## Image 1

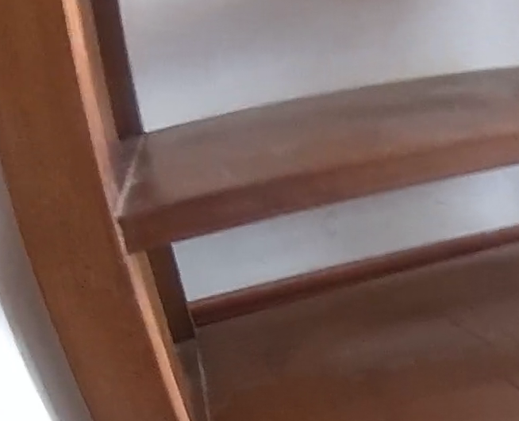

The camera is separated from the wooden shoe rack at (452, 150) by 0.230 metres.
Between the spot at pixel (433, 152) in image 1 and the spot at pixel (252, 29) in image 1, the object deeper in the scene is the spot at pixel (252, 29) in image 1.
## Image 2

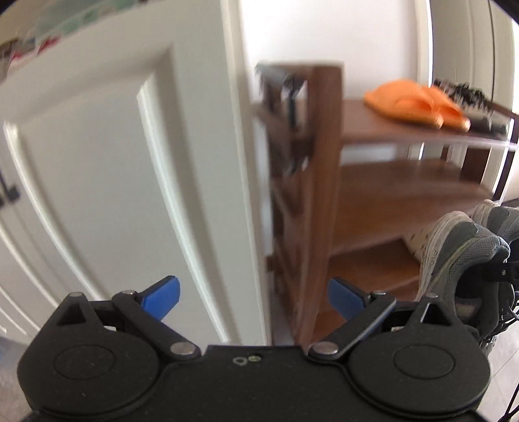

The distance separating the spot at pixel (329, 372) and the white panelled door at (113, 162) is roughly 0.306 metres.
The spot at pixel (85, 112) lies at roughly 0.212 metres from the camera.
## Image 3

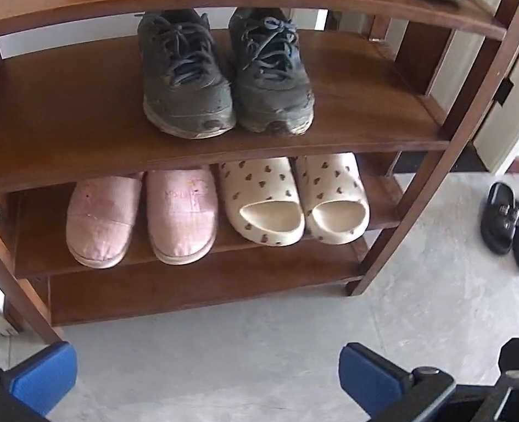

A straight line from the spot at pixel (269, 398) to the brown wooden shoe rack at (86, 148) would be 0.584 metres long.
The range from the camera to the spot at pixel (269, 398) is 0.746 metres.
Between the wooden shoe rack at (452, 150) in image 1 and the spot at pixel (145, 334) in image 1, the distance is 0.143 metres.
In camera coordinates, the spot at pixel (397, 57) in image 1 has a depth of 0.611 metres.
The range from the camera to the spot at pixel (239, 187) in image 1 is 0.223 metres.
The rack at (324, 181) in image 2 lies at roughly 0.301 metres from the camera.
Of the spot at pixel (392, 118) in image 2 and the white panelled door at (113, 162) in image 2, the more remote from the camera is the spot at pixel (392, 118) in image 2.
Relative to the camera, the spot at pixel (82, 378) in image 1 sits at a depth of 0.228 metres.
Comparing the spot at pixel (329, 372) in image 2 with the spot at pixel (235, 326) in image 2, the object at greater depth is the spot at pixel (235, 326) in image 2.
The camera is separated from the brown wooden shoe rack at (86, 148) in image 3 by 0.429 metres.
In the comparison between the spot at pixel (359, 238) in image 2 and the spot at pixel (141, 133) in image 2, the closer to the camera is the spot at pixel (141, 133) in image 2.
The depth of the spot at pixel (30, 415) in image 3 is 0.064 metres.
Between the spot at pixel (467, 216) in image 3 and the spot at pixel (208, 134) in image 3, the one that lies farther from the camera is the spot at pixel (467, 216) in image 3.
